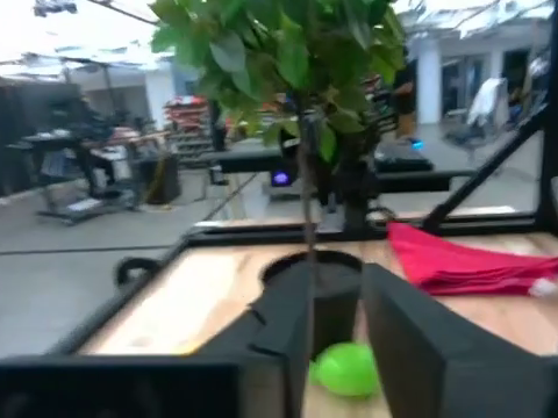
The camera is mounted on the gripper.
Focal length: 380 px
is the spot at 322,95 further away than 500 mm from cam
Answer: Nope
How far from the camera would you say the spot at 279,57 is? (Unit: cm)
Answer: Depth: 30.5 cm.
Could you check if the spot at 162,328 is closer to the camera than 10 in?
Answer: Nope
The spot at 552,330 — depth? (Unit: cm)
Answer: 46.6 cm.
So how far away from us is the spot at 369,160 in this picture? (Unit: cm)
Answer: Roughly 74.2 cm from the viewpoint.
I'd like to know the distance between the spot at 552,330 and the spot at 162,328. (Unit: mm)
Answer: Looks like 555 mm.
